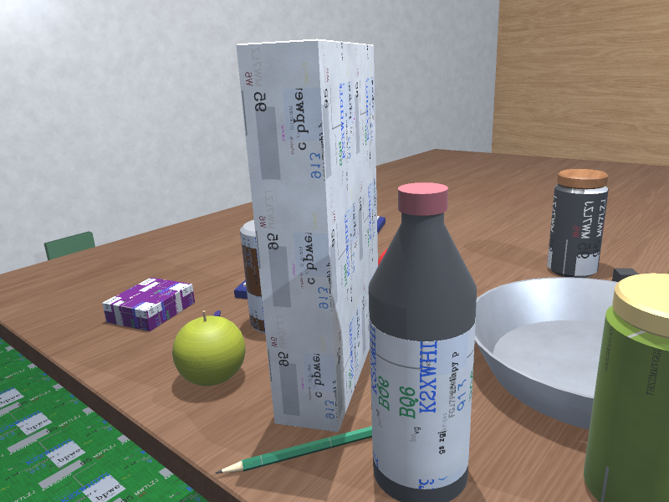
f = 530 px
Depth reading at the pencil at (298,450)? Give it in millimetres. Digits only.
406
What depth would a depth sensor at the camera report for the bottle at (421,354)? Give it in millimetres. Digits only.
319
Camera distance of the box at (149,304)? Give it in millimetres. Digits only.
624
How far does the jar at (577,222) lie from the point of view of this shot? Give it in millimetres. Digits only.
676
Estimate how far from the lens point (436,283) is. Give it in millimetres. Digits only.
310
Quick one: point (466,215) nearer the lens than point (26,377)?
Yes.
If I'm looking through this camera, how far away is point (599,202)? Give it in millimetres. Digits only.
666
